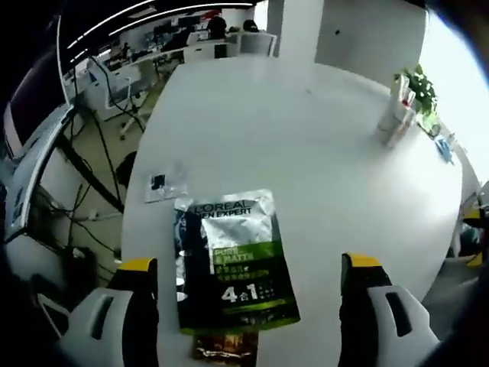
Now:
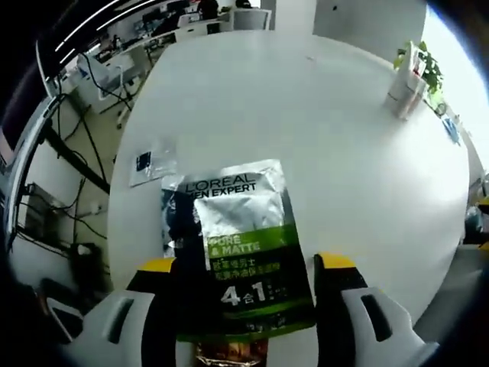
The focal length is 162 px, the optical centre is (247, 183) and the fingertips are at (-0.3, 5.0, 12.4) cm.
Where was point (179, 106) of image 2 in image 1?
[189, 135]
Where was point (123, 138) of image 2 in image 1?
[137, 157]
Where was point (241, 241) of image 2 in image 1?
[239, 252]
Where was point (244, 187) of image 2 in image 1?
[242, 211]
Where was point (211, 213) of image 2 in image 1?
[215, 230]
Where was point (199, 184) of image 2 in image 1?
[206, 207]
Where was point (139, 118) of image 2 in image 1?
[152, 140]
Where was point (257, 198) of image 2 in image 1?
[252, 220]
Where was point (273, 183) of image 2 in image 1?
[265, 209]
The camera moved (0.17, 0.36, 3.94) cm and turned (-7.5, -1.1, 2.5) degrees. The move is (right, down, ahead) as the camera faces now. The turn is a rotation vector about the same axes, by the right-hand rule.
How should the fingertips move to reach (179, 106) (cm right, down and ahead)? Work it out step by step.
Same point in image 1: (189, 135)
Lens distortion: too large to triangulate
Estimated depth ~ 21.0 cm
Right of the camera ~ -10.2 cm
Down from the camera ~ -11.6 cm
Offset = (right, down, depth) - fingertips = (-10.2, -11.6, 21.0) - (-0.3, 5.0, 12.4) = (-9.9, -16.6, 8.6) cm
If I closed now, would that point be between the fingertips? no
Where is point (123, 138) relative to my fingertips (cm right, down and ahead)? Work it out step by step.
Same point in image 1: (137, 157)
Lens distortion: too large to triangulate
Estimated depth ~ 18.8 cm
Right of the camera ~ -19.1 cm
Down from the camera ~ -6.9 cm
Offset = (right, down, depth) - fingertips = (-19.1, -6.9, 18.8) - (-0.3, 5.0, 12.4) = (-18.8, -11.9, 6.4) cm
If I closed now, would that point be between the fingertips? no
